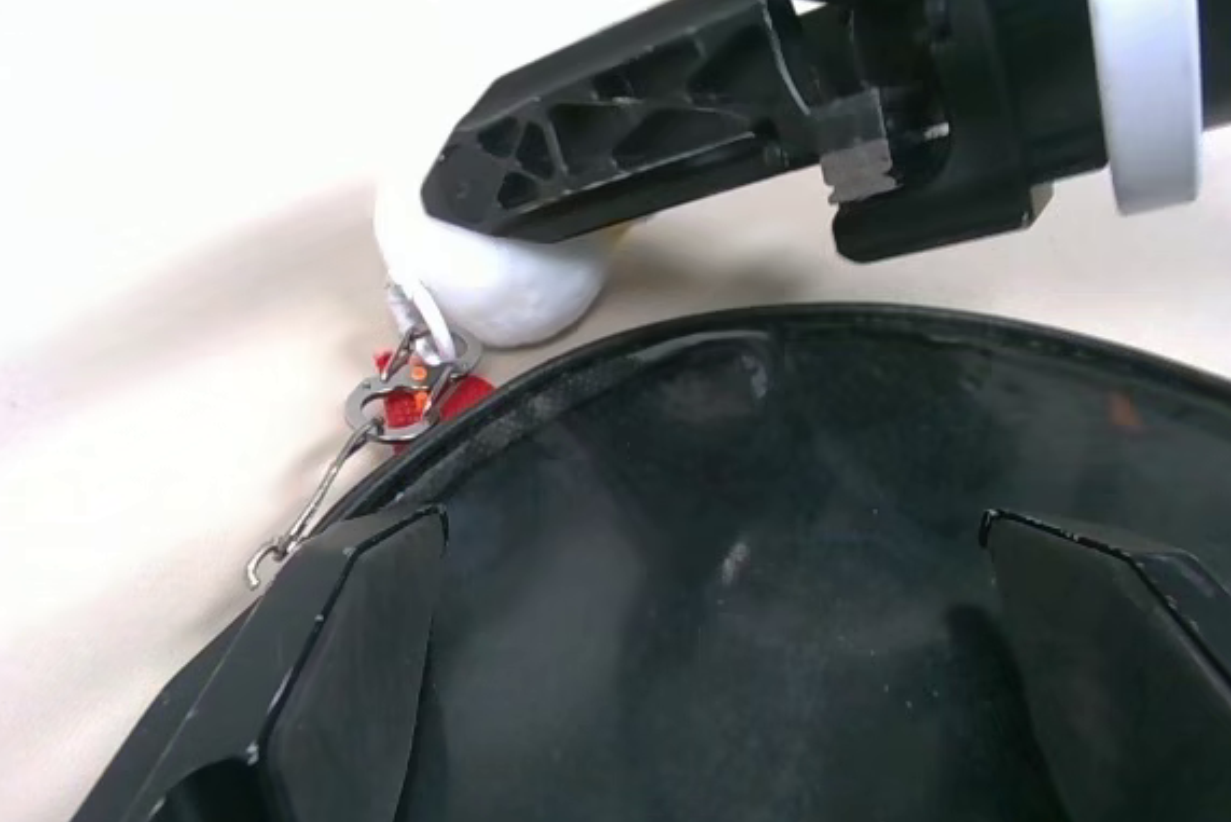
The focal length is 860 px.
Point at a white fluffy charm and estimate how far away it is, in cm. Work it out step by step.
Position in the image: (514, 292)
Endpoints: (381, 247), (595, 297)
Span in pixels = √((595 - 381)² + (297 - 247)²) = 220 px
Physical span ≈ 3.7 cm
Distance from the camera = focal length · physical span / span in pixels = 860 · 3.7 / 220 = 14.5 cm
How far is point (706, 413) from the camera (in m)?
0.129
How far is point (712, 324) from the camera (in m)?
0.134
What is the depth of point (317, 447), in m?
0.138
